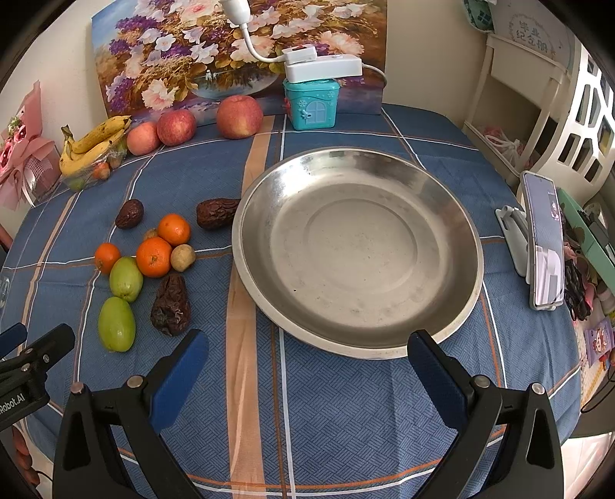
closer to camera: the spot at pixel (476, 166) or the spot at pixel (201, 268)? Reply in plain English. That would be the spot at pixel (201, 268).
Locate the plate with one point. (358, 246)
